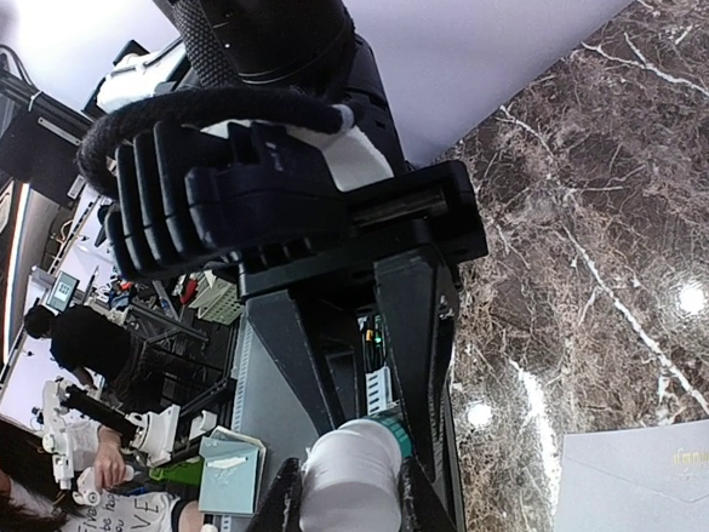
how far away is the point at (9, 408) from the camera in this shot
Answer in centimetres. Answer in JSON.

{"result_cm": 216.7}

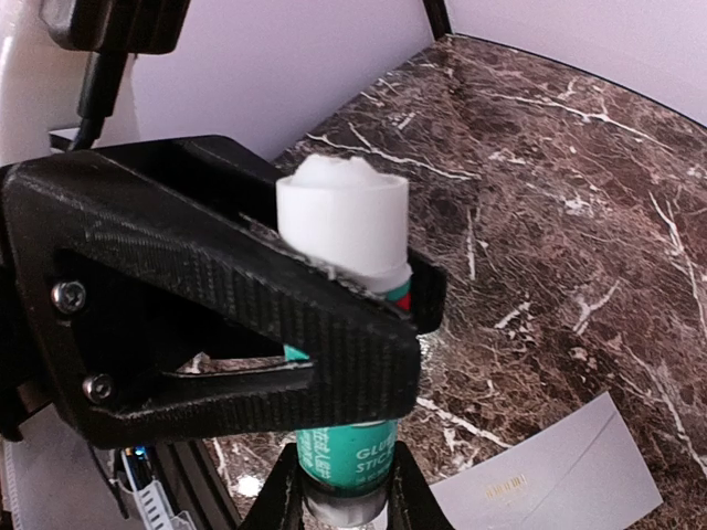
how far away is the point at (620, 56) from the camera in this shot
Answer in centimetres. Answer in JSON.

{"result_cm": 38.5}

